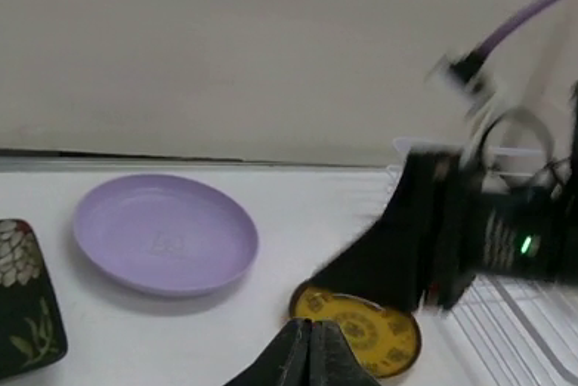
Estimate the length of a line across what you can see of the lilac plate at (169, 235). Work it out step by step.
True size ≈ 19.6 cm
Opposite edges: (75, 222), (258, 248)
Size in the image = √((258 - 75)² + (248 - 222)²) = 185 px
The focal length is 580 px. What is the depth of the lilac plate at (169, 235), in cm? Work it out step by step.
Distance = focal length × true size / size in the image = 580 × 19.6 / 185 = 61.4 cm
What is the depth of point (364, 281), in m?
0.36
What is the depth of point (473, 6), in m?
0.84
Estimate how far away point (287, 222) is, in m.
0.74
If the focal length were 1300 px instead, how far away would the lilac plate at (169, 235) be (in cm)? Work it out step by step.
Distance = focal length × true size / size in the image = 1300 × 19.6 / 185 = 137.7 cm
